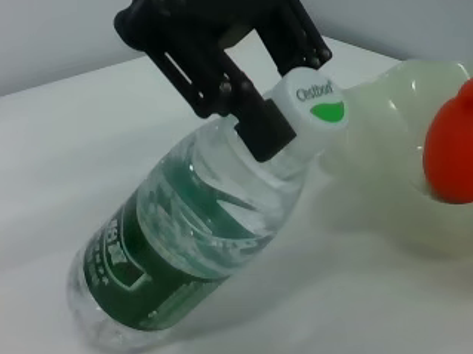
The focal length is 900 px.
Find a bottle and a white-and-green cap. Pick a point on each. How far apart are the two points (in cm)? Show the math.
Bottle: pixel (208, 208), depth ≈ 37.5 cm
White-and-green cap: pixel (307, 97), depth ≈ 36.4 cm
Offset in the image plane ≈ 6.2 cm
Depth offset = 37.5 − 36.4 = 1.1 cm
Total distance = √(offset in the image plane² + depth offset²) = √(6.2² + 1.1²) = 6.3 cm
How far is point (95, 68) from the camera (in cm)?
94.0
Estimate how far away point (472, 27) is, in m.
0.716
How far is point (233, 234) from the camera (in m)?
0.380
